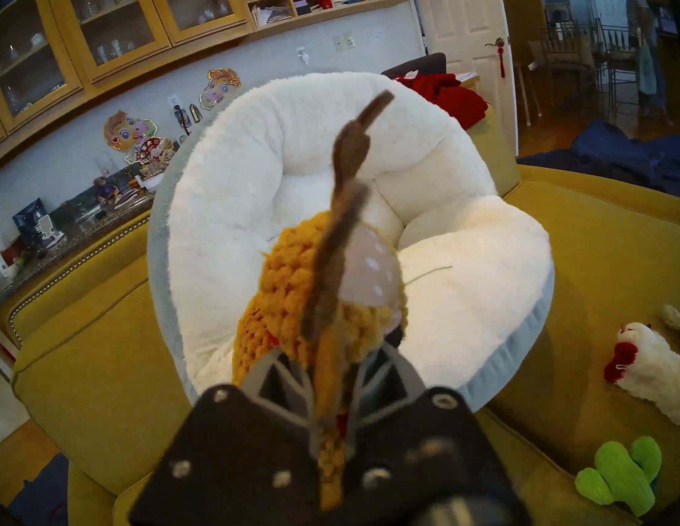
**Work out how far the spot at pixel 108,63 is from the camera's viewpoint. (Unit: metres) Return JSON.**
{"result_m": 1.059}

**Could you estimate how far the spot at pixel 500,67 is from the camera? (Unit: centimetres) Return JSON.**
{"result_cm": 198.4}

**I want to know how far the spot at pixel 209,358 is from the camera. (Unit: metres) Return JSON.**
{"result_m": 0.236}

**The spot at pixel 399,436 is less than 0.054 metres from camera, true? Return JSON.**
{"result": false}

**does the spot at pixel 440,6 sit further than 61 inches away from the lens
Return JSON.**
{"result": true}

